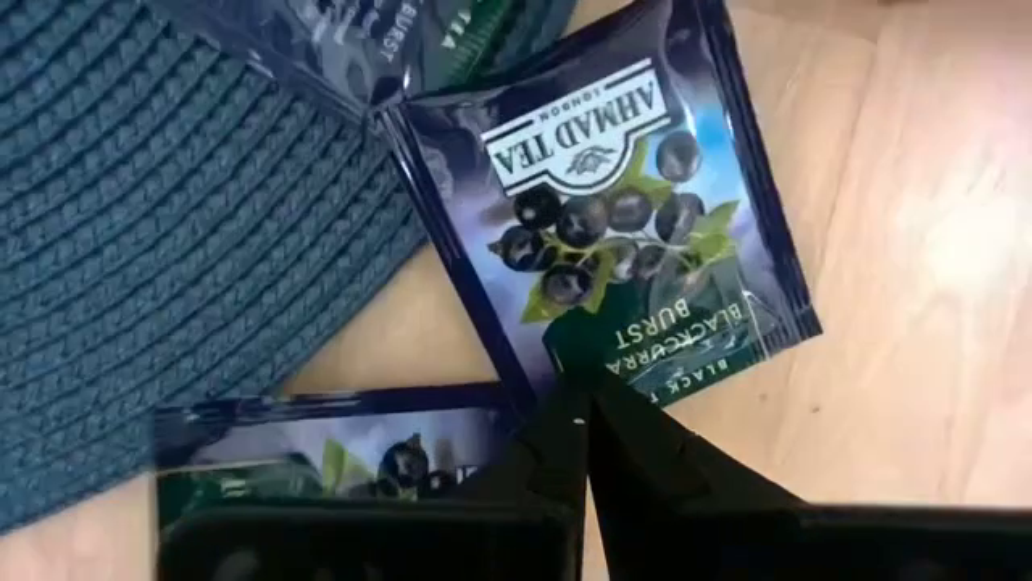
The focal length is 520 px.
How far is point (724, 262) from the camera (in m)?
0.096
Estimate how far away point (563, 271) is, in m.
0.092
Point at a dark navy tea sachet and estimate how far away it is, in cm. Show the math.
Position in the image: (586, 170)
Opposite edges: (548, 53), (693, 391)
Size in pixels = √((693 - 548)² + (391 - 53)²) = 368 px
Physical size ≈ 6.7 cm
Distance from the camera = focal length × physical size / size in pixels = 520 × 6.7 / 368 = 9.5 cm
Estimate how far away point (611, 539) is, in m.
0.078
